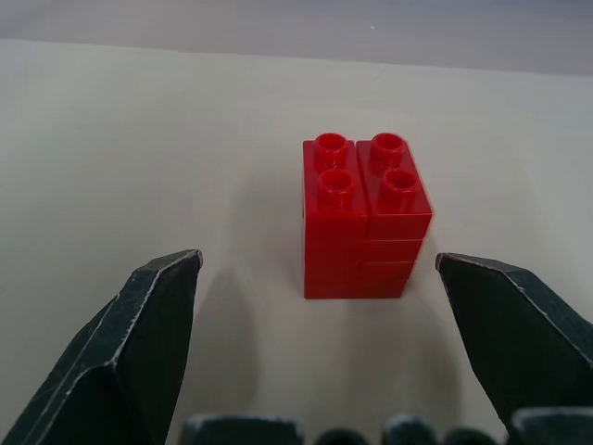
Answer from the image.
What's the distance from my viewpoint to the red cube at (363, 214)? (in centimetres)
9.0 cm

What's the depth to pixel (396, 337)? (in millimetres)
105 mm

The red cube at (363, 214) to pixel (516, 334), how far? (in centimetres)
4.0 cm

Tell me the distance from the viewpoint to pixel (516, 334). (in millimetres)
69 mm

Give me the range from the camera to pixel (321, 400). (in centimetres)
9.4 cm

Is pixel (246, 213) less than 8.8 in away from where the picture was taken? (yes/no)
Yes

